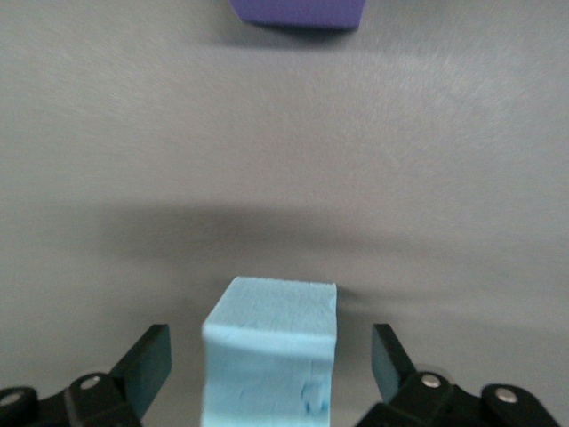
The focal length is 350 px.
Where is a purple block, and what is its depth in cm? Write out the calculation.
Pixel: (316, 13)
Edge pixels: (237, 14), (361, 14)
Apparent size = 361 - 237 = 124 px
Physical size ~ 6.0 cm
Distance = focal length * physical size / apparent size = 350 * 6.0 / 124 = 16.9 cm
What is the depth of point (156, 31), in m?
0.182
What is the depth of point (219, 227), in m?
0.196
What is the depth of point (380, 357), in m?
0.134
